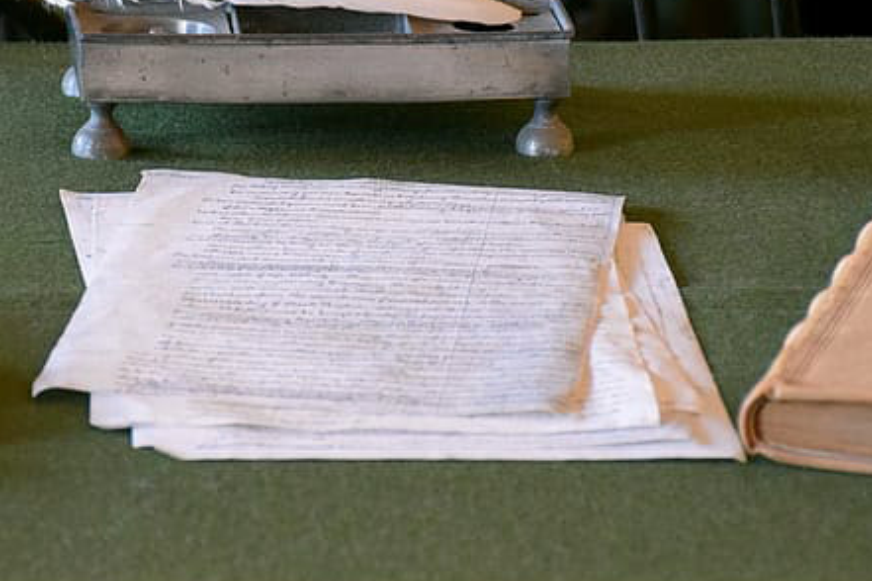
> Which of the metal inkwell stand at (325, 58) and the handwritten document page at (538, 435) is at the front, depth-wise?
The handwritten document page.
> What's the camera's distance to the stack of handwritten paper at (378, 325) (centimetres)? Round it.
The stack of handwritten paper at (378, 325) sits about 127 centimetres away.
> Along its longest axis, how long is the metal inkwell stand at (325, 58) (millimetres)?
I make the metal inkwell stand at (325, 58) about 222 millimetres.
